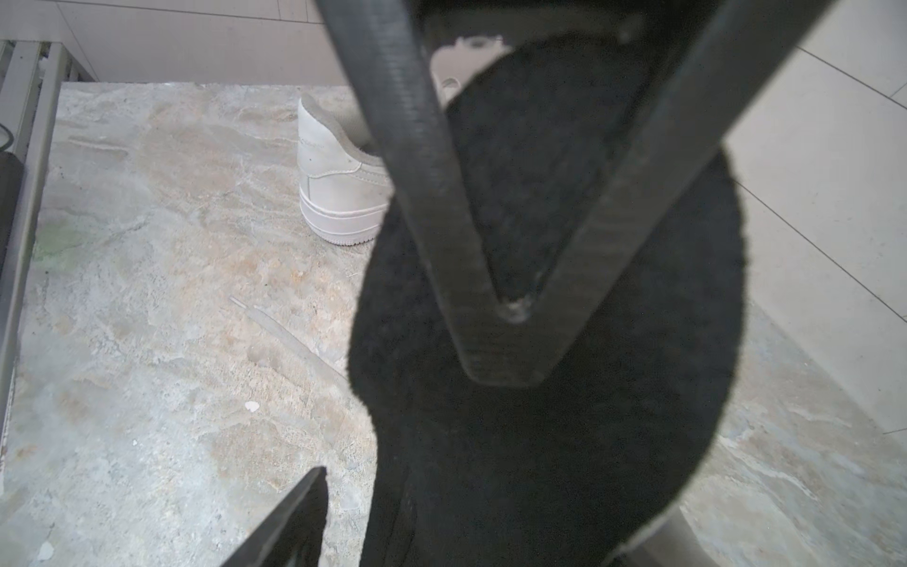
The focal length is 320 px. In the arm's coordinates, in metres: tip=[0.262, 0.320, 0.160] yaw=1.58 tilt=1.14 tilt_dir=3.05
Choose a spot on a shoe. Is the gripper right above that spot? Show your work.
Shoe: at (345, 184)
Spot straight below the gripper: (390, 529)
Offset right in the picture ~ -0.071 m
Offset up in the picture ~ 0.223 m
Picture right, in the arm's axes = (cos(yaw), sin(yaw)) = (cos(1.58), sin(1.58)) = (-0.009, 1.000)
Picture up, in the arm's axes = (-sin(yaw), cos(yaw)) = (-1.000, -0.009)
Move = offset right * picture right + offset up * picture up = -0.071 * (-0.009, 1.000) + 0.223 * (-1.000, -0.009) = (-0.222, -0.073) m
New position = tip + move = (0.262, 0.320) + (-0.222, -0.073) = (0.040, 0.247) m
Length of the move = sqrt((-0.222)**2 + (-0.073)**2) = 0.234 m
Lined up (within 0.02 m)? 0.234 >= 0.02, so no
